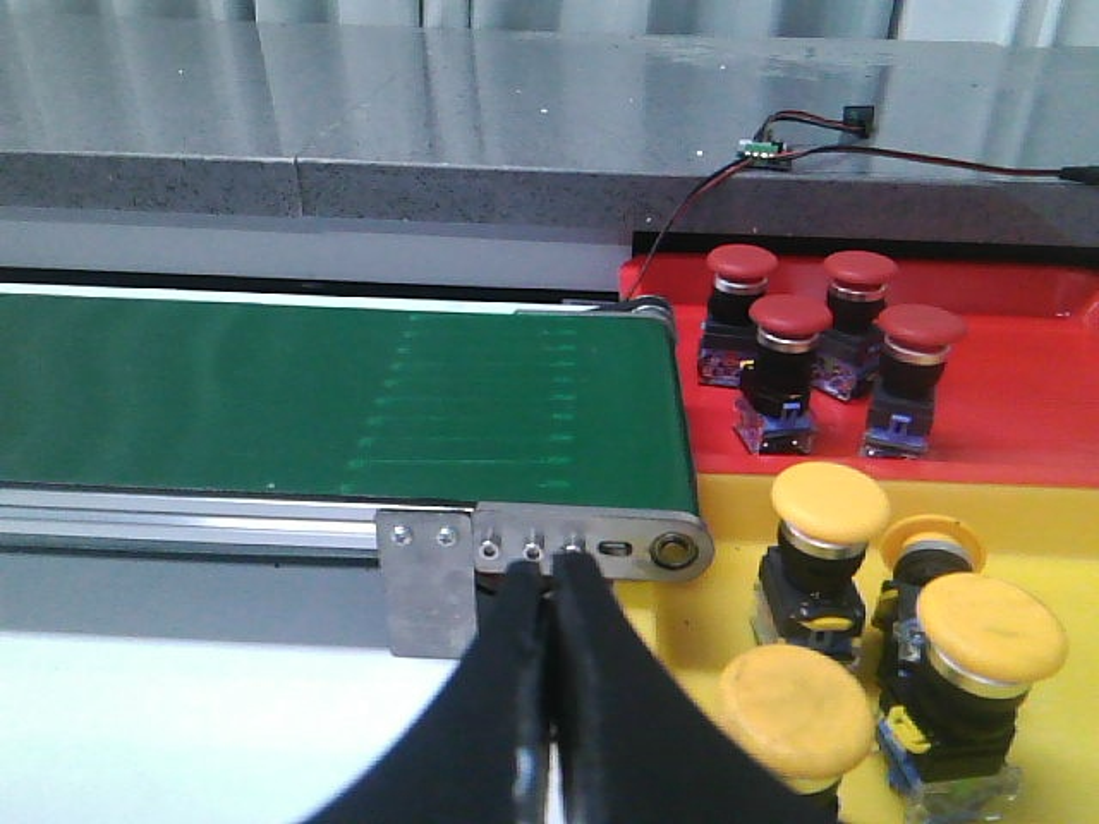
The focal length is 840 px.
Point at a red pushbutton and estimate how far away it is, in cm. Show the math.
Location: (734, 261)
Opposite edges: (708, 264), (777, 264)
Span in the image = 777 - 708 = 69 px
Actual span: about 3.6 cm
Depth = focal length * actual span / span in the image = 840 * 3.6 / 69 = 43.8 cm
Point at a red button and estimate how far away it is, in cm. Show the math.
Location: (787, 316)
Opposite edges: (751, 316), (830, 316)
Span in the image = 830 - 751 = 79 px
Actual span: about 3.6 cm
Depth = focal length * actual span / span in the image = 840 * 3.6 / 79 = 38.3 cm
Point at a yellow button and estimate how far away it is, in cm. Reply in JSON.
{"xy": [830, 502], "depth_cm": 27.6}
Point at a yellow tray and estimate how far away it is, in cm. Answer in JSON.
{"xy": [1039, 531], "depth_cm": 36.0}
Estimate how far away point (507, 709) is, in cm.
7.7
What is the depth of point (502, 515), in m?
0.29
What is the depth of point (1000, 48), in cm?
92.8
